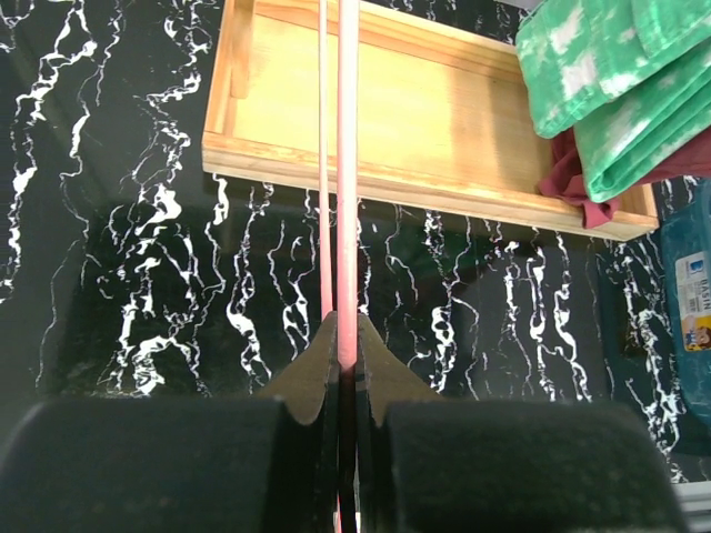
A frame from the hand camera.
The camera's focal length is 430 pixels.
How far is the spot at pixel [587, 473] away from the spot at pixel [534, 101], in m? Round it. approx 0.48 m
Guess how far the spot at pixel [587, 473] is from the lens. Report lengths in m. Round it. Its depth is about 0.03 m.
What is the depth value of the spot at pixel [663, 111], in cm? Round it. 38 cm, roughly.
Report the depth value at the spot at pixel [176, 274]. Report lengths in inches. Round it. The camera is 16 in from the spot at pixel [176, 274].
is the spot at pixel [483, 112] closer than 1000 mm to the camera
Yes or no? Yes.
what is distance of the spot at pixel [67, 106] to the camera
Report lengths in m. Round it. Roughly 0.43 m from the viewpoint.
